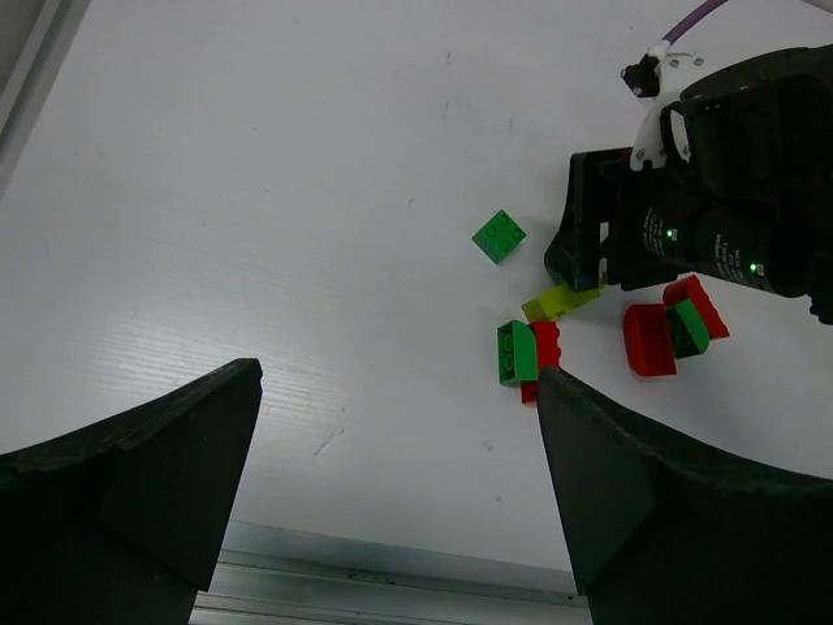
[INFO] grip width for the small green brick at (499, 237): 3.5 centimetres.
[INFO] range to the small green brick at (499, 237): 42.7 centimetres.
